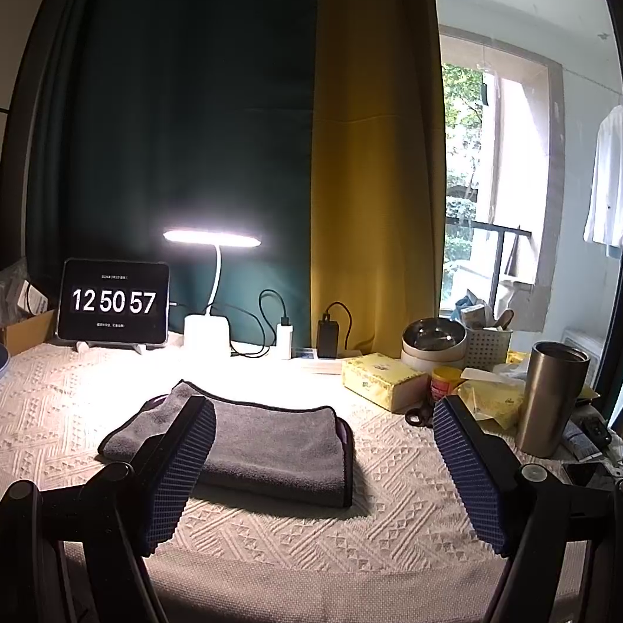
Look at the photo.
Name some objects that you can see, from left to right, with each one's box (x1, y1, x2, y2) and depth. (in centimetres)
1. digital clock tablet: [57, 258, 169, 346]; 66.9 cm
2. gray folded towel: [99, 381, 354, 507]; 41.6 cm
3. white desk lamp: [164, 229, 260, 358]; 70.1 cm
4. black power adapter: [316, 312, 339, 359]; 70.0 cm
5. yellow tissue box: [342, 353, 429, 412]; 56.1 cm
6. metal bowl: [403, 317, 467, 362]; 66.9 cm
7. white plastic basket: [465, 329, 513, 369]; 64.4 cm
8. stainless steel tumbler: [516, 341, 589, 458]; 39.7 cm

